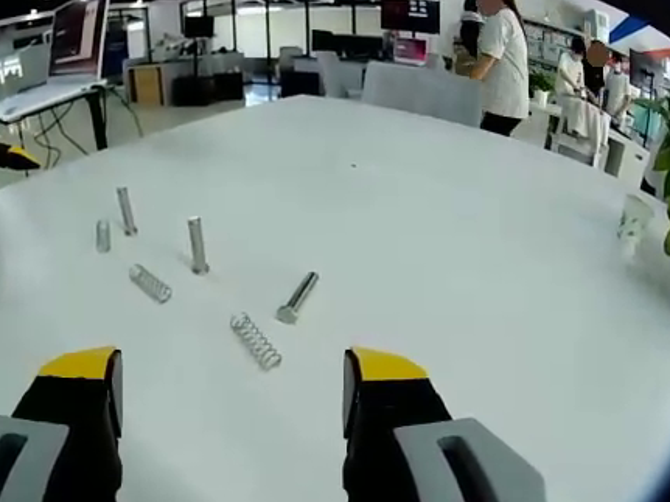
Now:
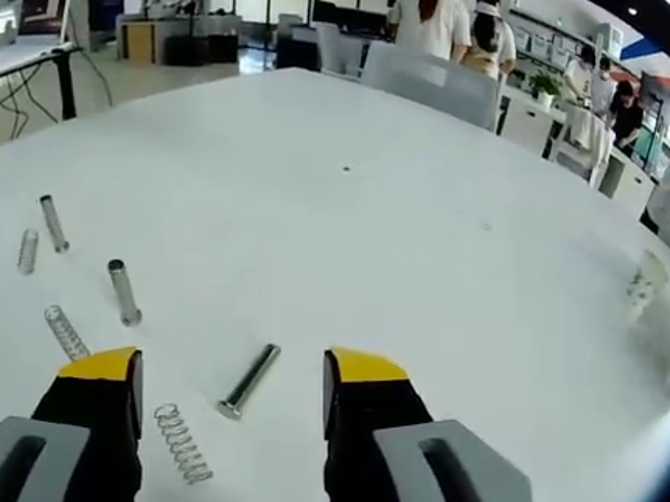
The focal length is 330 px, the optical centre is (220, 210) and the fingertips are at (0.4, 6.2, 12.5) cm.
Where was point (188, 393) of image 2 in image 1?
[254, 309]
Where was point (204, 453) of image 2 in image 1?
[272, 343]
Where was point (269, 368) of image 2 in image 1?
[314, 286]
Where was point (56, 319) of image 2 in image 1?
[139, 275]
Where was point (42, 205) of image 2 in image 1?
[119, 196]
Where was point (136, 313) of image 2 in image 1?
[204, 266]
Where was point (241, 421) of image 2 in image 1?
[297, 324]
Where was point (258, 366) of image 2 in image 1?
[304, 285]
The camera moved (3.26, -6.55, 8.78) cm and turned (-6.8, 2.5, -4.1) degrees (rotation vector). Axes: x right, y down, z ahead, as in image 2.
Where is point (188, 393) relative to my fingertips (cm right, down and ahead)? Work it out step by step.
In image 1: (254, 309)
Lens distortion: too large to triangulate
Depth ≈ 19.1 cm
Right of the camera ≈ -2.1 cm
Down from the camera ≈ 12.0 cm
From the fingertips = (right, down, depth) - fingertips = (-2.1, 12.0, 19.1) - (0.4, 6.2, 12.5) = (-2.5, 5.8, 6.6) cm
Is that point where the fingertips would close? no
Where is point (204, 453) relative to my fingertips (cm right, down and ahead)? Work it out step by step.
In image 1: (272, 343)
Lens distortion: too large to triangulate
Depth ≈ 15.6 cm
Right of the camera ≈ -1.0 cm
Down from the camera ≈ 14.4 cm
From the fingertips = (right, down, depth) - fingertips = (-1.0, 14.4, 15.6) - (0.4, 6.2, 12.5) = (-1.4, 8.2, 3.1) cm
Is that point where the fingertips would close? no
